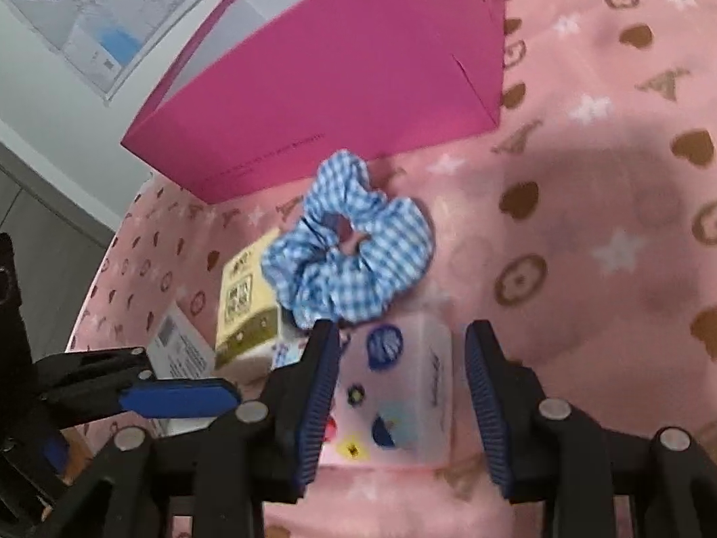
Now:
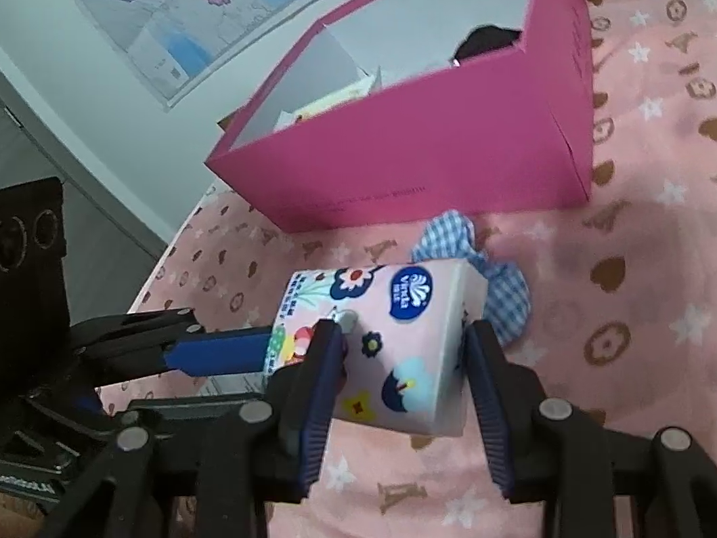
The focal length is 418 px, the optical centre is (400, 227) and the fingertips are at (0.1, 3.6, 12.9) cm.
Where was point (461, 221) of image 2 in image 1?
[350, 160]
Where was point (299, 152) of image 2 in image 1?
[196, 115]
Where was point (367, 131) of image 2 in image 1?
[254, 80]
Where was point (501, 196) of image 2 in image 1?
[402, 133]
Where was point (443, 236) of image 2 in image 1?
[332, 178]
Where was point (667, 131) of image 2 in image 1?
[584, 45]
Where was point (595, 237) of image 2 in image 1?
[504, 163]
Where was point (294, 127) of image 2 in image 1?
[184, 88]
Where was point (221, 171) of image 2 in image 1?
[137, 149]
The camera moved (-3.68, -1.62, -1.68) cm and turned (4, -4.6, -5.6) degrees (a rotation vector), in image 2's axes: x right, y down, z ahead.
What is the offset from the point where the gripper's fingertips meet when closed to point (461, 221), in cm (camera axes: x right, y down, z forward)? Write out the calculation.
In image 1: (350, 160)
Lens distortion: small
Corrected for the turn = (350, 160) rotated by (-4, 4.6, 5.6) degrees = (389, 187)
Disparity in x = 389 - 461 = -72 px
Pixels from centre = 389 - 400 = -11 px
Depth = (focal length * move right - pixels from centre * move ahead) / disparity = (418 * (-3.68) - (-11) * (-1.68)) / (-72) = (-1538.24 - 18.48) / (-72) = -1556.72 / (-72) = 21.6 cm
Right of the camera = (x - centre x) * depth / focal length = (461 - 400) * 21.6 / 418 = 3.2 cm
Down from the camera = (y - centre y) * depth / focal length = (221 - 227) * 21.6 / 418 = -0.3 cm
From the fingertips = (right, down, depth) - fingertips = (3.2, -0.3, 21.6) - (0.1, 3.6, 12.9) = (3.1, -3.9, 8.7) cm
Would the fingertips close on that exact spot? no
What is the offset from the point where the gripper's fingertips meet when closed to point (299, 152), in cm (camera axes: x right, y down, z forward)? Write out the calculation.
In image 1: (196, 115)
Lens distortion: too large to triangulate
Depth ≈ 26.9 cm
Right of the camera ≈ -6.7 cm
Down from the camera ≈ -5.0 cm
From the fingertips = (right, down, depth) - fingertips = (-6.7, -5.0, 26.9) - (0.1, 3.6, 12.9) = (-6.8, -8.6, 14.0) cm
Would the fingertips close on that exact spot? no
